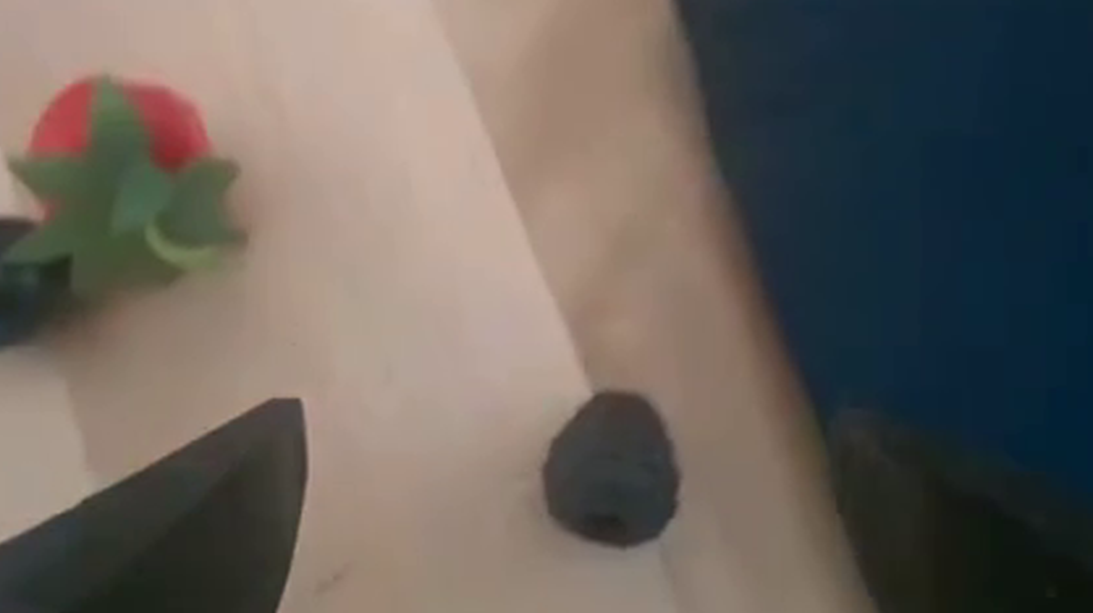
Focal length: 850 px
Which way in the image should the navy rectangle be dragged so it ends up nearer the dark bumpy berry, left or right? Format: JSON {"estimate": "left"}
Which side of the navy rectangle is the midpoint between the dark bumpy berry and the navy rectangle, left or right? Format: JSON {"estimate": "left"}
Suppose the image were accidentally flipped top-to-bottom. On which side of centre would the red strawberry @ x=116, y=153 then be, right or left? Format: JSON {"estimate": "left"}
